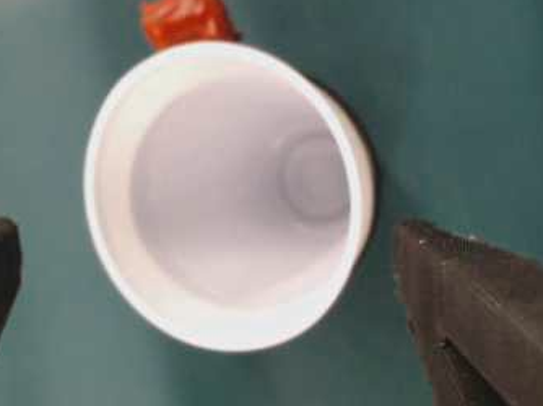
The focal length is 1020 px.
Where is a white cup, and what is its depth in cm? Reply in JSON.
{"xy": [230, 171], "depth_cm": 32.4}
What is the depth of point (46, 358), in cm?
35.9
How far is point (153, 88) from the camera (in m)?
0.28
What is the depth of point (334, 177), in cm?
34.3
